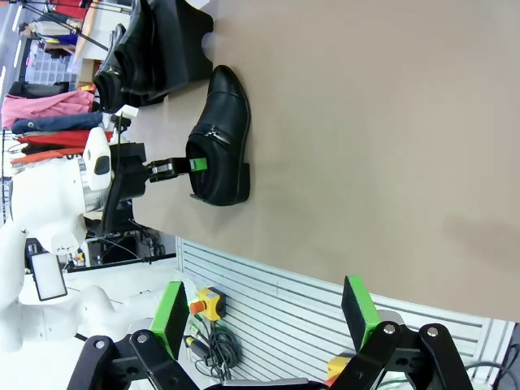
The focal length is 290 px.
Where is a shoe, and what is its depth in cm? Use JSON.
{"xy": [217, 138], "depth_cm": 49.0}
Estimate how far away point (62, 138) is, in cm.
161.1
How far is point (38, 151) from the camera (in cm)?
154.5
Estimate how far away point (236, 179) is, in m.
0.51
